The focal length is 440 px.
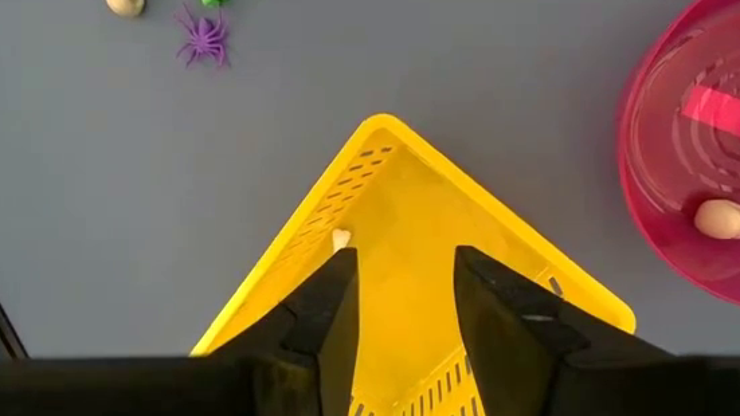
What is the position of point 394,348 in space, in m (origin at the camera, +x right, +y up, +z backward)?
(0.012, -0.072, -0.227)

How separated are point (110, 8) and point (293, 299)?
0.708 feet

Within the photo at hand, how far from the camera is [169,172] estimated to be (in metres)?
0.23

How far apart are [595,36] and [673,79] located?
33mm

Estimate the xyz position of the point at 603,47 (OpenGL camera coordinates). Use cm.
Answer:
(9.2, 6.3, -17.1)

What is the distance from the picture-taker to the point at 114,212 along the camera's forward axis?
0.25 m

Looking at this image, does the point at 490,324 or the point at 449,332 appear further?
the point at 449,332

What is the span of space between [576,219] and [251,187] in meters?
0.15

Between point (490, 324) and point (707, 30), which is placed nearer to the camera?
point (490, 324)

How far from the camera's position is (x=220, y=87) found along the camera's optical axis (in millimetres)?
213

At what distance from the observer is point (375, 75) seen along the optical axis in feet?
0.64

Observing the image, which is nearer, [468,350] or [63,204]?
[468,350]

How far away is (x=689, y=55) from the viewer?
164mm

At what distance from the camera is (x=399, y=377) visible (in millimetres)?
231

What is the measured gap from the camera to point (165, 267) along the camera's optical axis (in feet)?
0.82

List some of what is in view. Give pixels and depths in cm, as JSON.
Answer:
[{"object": "skull", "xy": [723, 219], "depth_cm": 16.5}, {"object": "yellow tray", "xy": [404, 228], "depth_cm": 20.9}, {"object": "pink bowl", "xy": [688, 228], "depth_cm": 17.5}]

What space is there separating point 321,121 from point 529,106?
0.303ft

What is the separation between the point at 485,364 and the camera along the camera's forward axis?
0.286 ft
